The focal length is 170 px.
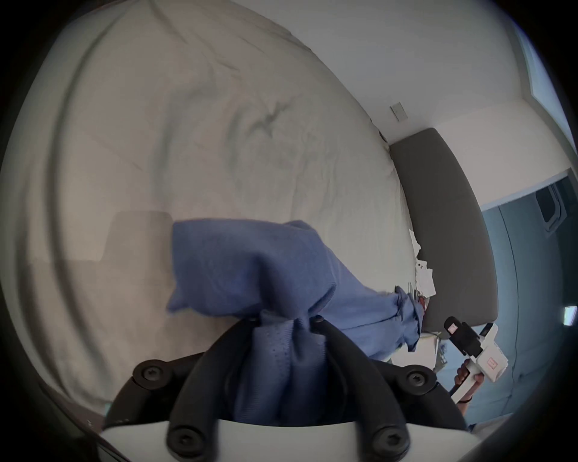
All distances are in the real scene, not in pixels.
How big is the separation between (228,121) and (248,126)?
0.03 metres

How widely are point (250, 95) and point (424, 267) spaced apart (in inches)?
42.35

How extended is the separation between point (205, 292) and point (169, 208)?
0.07 m

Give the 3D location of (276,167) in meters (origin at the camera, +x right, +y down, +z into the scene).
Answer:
(-0.015, -0.073, 0.187)

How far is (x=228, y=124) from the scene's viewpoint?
0.15 metres

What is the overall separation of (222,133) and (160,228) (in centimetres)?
10.9

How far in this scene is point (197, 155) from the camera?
124mm

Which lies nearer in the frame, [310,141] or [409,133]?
[310,141]

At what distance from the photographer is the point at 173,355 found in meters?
0.08

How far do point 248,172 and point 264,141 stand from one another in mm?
56

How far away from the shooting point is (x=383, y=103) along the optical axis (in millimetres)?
952

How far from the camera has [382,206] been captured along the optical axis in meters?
0.48

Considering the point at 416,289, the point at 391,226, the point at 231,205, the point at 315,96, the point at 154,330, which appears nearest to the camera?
the point at 154,330

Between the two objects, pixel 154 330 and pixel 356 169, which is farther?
pixel 356 169

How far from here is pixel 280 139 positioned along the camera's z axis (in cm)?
20.5

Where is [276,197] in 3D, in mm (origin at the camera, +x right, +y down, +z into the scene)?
(-13, -36, 177)

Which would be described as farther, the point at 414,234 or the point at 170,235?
the point at 414,234

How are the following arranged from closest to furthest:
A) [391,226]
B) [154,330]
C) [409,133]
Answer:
[154,330] < [391,226] < [409,133]

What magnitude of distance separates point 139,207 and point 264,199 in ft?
0.36

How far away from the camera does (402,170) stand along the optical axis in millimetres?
1095

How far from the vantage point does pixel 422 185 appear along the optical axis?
93.6 cm

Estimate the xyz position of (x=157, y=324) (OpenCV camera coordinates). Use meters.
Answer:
(-0.086, 0.061, 0.079)

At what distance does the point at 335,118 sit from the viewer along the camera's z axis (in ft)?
1.33
